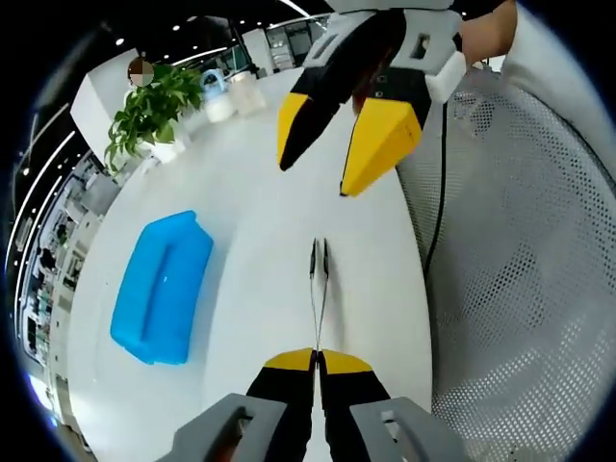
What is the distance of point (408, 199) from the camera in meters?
0.21

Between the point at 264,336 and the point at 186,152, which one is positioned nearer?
the point at 264,336

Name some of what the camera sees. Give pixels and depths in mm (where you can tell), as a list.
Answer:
- tweezers (313, 264): 185 mm
- blue container (154, 333)

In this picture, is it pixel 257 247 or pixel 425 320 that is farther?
pixel 257 247

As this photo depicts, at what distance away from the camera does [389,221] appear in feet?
0.63

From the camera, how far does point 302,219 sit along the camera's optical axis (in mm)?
218

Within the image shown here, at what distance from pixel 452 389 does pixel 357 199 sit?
209 mm

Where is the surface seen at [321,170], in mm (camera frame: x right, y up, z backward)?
(4, 103, -255)

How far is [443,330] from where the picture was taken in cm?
13.3

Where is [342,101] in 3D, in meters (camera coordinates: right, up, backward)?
(0.015, 0.093, -0.103)

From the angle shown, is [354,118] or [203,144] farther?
[203,144]

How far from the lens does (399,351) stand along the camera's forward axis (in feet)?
0.43

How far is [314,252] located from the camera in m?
0.19

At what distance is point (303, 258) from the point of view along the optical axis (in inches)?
7.59

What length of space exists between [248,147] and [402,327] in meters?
0.39

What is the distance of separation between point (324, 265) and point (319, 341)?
6.8 centimetres

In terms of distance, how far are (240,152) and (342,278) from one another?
328 millimetres

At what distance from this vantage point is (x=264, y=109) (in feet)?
1.57
